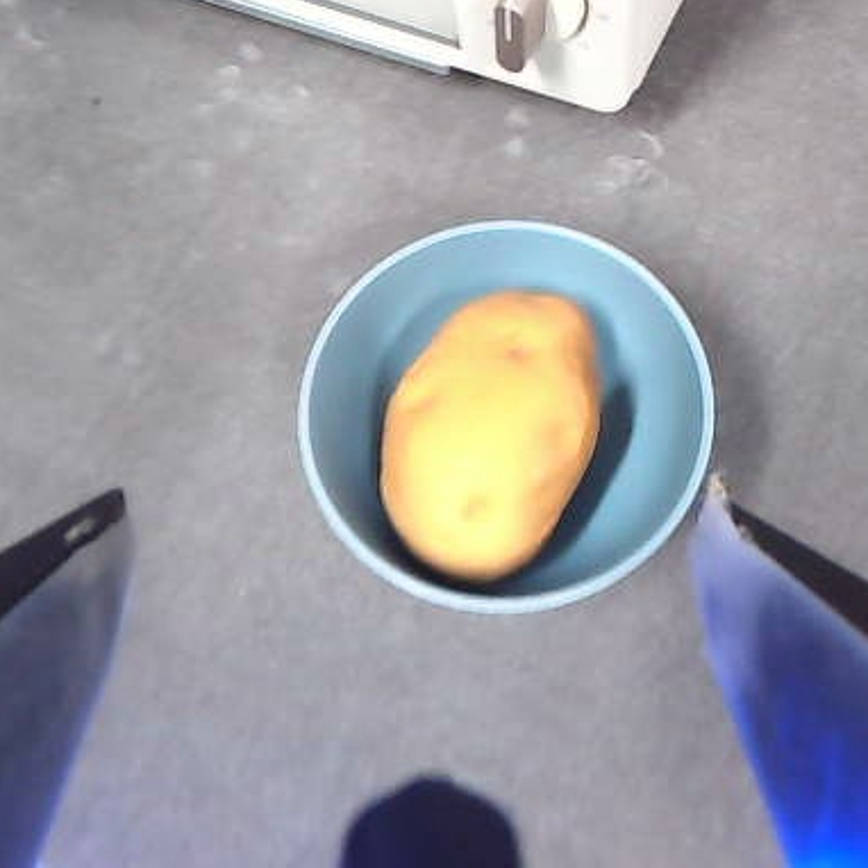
[request] Is the tan-yellow potato more than 10 cm wide, edge to edge? True or false?
[reply] false
[request] Guess the length of the tan-yellow potato.
[reply] 9 cm or so.
[request] Give the depth of the tan-yellow potato relative to the camera.
[reply] Approximately 29 cm.
[request] At what distance from the camera does the blue bowl appear?
[reply] Maybe 32 cm.
